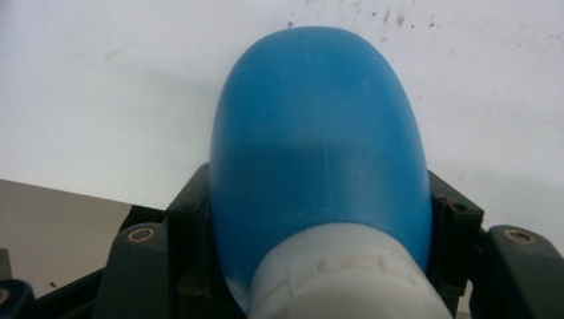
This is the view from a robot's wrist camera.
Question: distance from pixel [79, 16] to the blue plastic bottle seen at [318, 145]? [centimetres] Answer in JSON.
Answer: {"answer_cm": 19.6}

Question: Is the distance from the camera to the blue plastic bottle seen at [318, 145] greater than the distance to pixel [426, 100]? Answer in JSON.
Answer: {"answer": false}

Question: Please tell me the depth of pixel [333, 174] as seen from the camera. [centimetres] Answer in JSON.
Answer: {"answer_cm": 7.0}

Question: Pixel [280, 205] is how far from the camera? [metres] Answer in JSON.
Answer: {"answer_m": 0.070}

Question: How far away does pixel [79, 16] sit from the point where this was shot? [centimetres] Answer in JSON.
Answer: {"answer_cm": 18.2}

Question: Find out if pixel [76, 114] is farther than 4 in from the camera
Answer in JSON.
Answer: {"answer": true}

